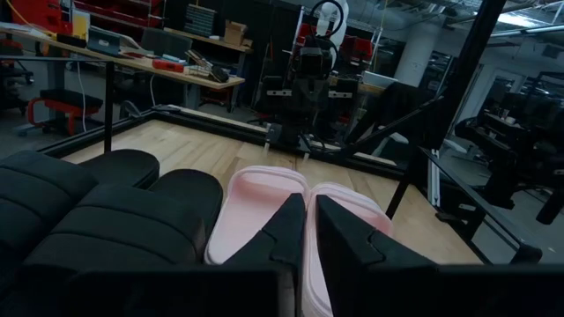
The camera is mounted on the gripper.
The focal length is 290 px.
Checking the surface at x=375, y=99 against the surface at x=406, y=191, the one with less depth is the surface at x=406, y=191.
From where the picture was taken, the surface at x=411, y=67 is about 4.69 metres away.
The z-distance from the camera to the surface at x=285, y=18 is 4.72 metres.
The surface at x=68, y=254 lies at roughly 0.17 metres from the camera.
